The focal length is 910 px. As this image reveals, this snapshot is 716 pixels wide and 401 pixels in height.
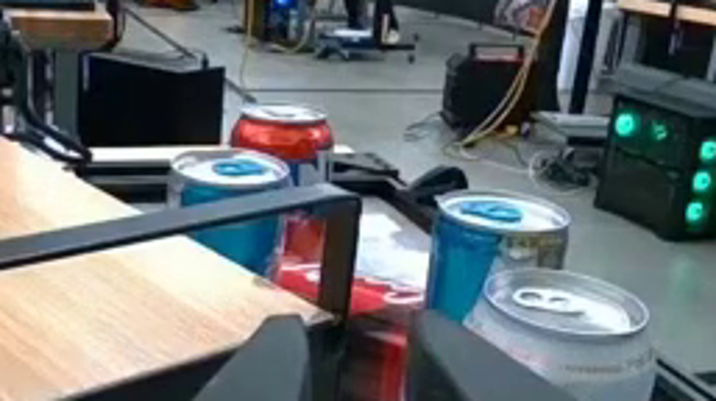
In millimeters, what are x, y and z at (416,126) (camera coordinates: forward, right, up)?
(4586, 276, 367)

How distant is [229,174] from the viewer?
38.1 centimetres

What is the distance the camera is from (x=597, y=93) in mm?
4603

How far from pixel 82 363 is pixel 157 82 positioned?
2.366 meters

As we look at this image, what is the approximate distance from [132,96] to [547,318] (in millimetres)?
2299

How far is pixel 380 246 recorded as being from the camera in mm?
686

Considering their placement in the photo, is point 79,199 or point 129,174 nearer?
point 79,199

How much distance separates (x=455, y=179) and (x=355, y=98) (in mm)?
4004

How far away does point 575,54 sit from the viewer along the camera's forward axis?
450.3 cm

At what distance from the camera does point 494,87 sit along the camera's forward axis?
4.796 metres

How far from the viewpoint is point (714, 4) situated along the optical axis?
2987 mm

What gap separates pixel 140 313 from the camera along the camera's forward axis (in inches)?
8.03

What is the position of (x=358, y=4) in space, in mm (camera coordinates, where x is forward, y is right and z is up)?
(5073, -15, 1088)

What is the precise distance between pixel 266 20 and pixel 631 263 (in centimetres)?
253.6

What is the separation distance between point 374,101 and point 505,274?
14.743 feet

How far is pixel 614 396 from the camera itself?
0.980 feet

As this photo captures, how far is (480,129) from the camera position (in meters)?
4.812

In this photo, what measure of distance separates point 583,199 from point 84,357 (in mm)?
4219

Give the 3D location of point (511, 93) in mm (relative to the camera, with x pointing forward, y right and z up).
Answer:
(4697, 757, 541)
